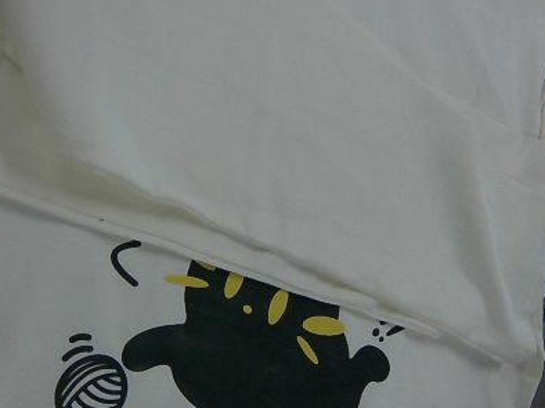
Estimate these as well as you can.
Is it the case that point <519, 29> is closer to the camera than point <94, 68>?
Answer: No.
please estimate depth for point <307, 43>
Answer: Around 0.335 m.
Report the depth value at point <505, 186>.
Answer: Around 0.434 m.
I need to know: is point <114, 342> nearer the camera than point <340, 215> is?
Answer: Yes.
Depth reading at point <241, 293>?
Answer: Around 0.319 m.
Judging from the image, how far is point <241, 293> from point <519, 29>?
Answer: Around 0.283 m.
